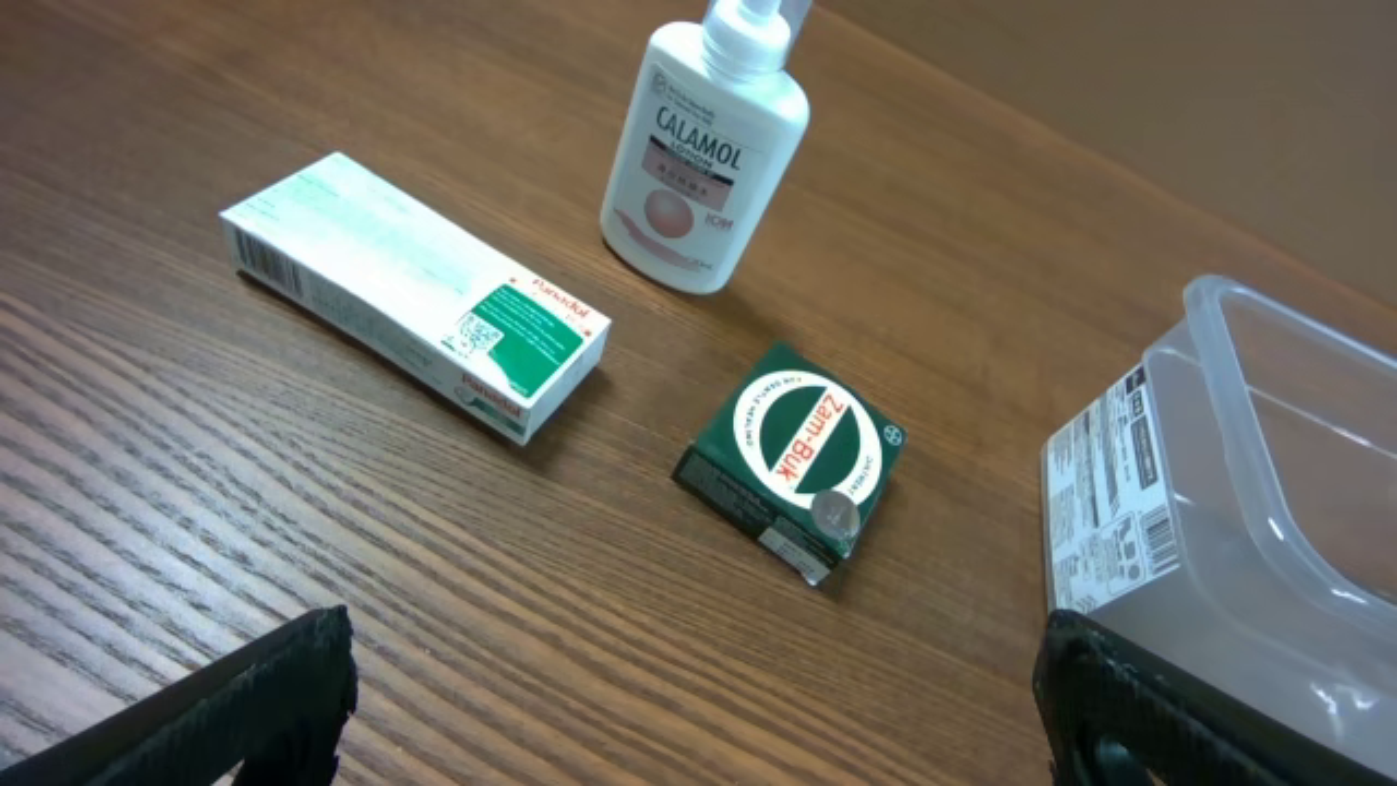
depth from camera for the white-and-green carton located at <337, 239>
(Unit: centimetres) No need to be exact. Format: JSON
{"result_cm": 23}
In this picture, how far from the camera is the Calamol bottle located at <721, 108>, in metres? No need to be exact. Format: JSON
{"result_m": 0.24}
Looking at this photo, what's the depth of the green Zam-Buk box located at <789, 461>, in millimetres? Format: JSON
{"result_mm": 240}
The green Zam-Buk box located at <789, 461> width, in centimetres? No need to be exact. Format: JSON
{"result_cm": 6}
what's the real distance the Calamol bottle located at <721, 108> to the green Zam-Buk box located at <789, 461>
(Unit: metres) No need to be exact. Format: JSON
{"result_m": 0.12}
